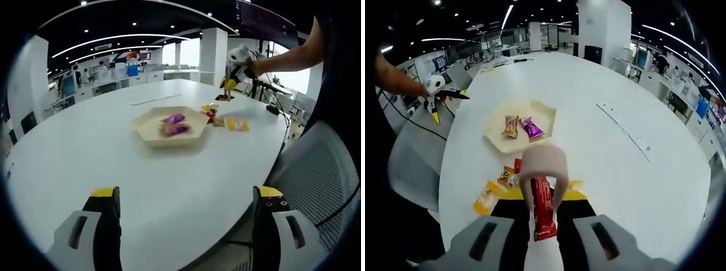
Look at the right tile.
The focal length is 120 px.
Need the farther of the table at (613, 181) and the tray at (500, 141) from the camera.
The tray, it's more distant.
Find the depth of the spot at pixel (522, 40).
Close to 4.9 metres.
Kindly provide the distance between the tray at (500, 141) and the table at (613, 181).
Straight line: 0.3 metres.
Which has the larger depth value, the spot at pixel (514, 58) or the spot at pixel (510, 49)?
The spot at pixel (510, 49), I'd say.
